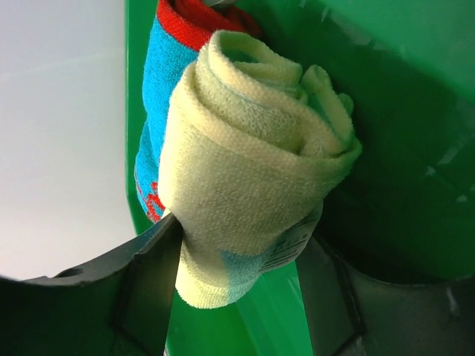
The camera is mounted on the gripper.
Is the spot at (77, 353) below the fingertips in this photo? yes
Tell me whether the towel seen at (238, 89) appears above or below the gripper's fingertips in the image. above
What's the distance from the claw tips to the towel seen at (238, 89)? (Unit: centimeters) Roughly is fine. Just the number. 8
